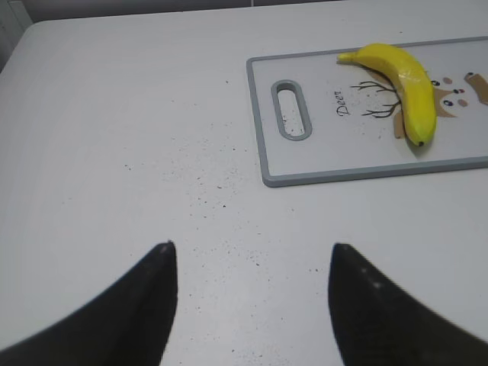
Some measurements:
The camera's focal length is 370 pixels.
To reach the banana at pixel x=390, y=60, how far do I go left or right, up or down, forward or back? Use meters.

0.177 to the right, then 0.037 up, then 0.392 forward

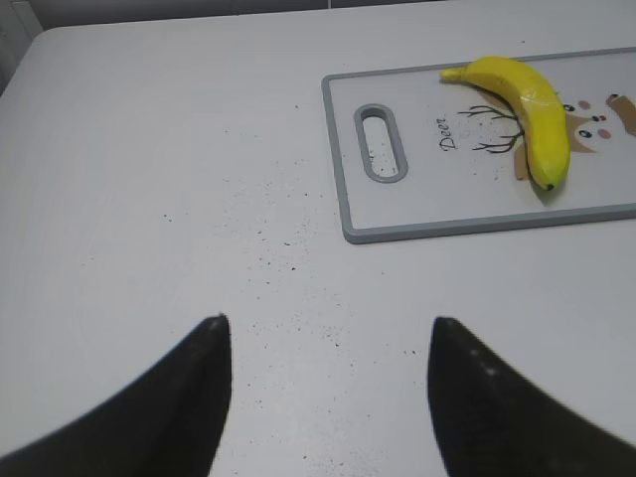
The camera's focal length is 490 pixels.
To reach the banana at pixel x=513, y=79, how far do I go left or right, up or down, forward or back? Use meters.

0.179 to the right, then 0.037 up, then 0.388 forward

